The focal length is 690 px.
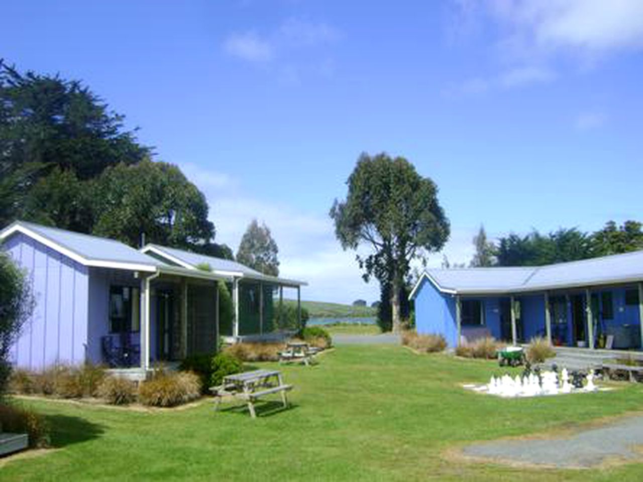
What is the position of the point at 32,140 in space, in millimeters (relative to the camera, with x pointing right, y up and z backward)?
(-19777, 6856, -47344)

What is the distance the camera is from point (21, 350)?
16.4 metres

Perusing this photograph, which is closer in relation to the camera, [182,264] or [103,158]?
[182,264]

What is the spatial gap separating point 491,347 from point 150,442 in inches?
765

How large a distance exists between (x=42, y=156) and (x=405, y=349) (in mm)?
31137

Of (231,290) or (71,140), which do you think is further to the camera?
(71,140)

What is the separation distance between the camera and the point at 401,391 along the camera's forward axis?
58.0 ft

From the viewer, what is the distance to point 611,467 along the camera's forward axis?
8695mm

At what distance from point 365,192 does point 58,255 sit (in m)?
36.2

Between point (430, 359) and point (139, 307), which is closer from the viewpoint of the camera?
point (139, 307)

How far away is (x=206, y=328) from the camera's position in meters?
21.8

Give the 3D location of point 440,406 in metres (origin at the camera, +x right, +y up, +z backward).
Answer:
(2.57, -3.59, -14.97)

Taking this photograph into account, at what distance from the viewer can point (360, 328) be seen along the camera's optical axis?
59438mm

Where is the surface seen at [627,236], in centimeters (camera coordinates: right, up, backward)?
(2230, 31, -5041)

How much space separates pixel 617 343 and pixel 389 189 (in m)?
27.4

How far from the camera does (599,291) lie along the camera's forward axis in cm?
2753

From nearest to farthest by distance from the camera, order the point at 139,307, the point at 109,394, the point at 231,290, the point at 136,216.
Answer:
the point at 109,394
the point at 139,307
the point at 231,290
the point at 136,216

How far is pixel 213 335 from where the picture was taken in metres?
21.7

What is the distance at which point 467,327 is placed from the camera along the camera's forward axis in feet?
109

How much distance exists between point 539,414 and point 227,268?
1824 centimetres

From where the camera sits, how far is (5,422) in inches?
407

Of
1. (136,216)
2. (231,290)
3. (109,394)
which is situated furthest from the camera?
(136,216)

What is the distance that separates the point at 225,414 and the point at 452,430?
4.65m
